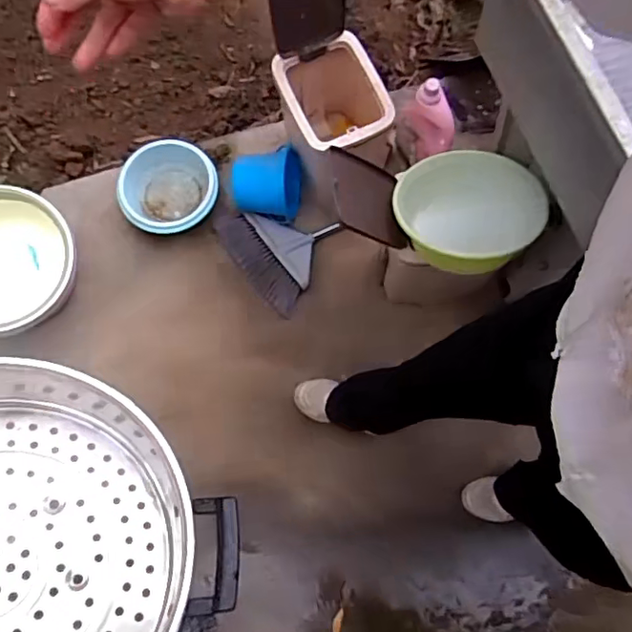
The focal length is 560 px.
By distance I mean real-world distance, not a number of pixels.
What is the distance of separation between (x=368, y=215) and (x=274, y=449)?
2.264ft

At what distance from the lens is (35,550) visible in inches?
21.93

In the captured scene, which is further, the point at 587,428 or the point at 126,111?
the point at 126,111

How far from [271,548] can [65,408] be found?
0.868 meters

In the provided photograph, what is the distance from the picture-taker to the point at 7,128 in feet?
5.689

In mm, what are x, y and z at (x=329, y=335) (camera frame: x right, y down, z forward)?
(38, 54, 1530)

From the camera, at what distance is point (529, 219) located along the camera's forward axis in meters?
1.072

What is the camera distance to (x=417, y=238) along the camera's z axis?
1088 mm

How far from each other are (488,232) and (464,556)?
80.2 cm

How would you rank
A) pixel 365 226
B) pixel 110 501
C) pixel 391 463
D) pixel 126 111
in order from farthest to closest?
pixel 126 111
pixel 391 463
pixel 365 226
pixel 110 501

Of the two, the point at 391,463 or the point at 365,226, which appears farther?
the point at 391,463

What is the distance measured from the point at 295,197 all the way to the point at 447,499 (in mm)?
899

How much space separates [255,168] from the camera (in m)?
1.491

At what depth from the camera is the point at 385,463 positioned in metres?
1.438

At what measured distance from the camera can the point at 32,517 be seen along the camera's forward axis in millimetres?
572

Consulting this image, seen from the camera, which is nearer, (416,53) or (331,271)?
(331,271)

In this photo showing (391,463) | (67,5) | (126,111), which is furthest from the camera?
(126,111)

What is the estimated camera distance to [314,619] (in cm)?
132.8

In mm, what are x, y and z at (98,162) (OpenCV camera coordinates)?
(-655, -462, 1683)

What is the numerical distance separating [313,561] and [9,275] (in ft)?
3.669

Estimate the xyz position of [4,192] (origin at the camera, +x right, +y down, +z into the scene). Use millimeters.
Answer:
(-799, -317, 1430)

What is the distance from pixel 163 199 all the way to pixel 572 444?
139.7 centimetres

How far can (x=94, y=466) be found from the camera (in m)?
0.618
